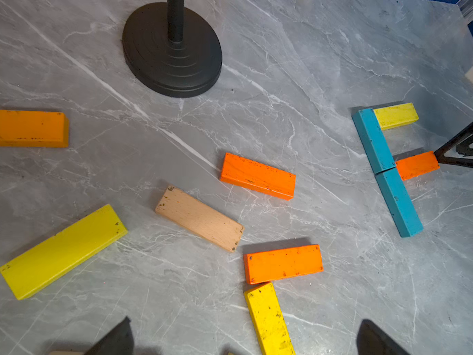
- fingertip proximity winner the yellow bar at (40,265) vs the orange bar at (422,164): the yellow bar
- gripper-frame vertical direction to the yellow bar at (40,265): down
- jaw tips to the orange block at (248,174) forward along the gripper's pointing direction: 18.6cm
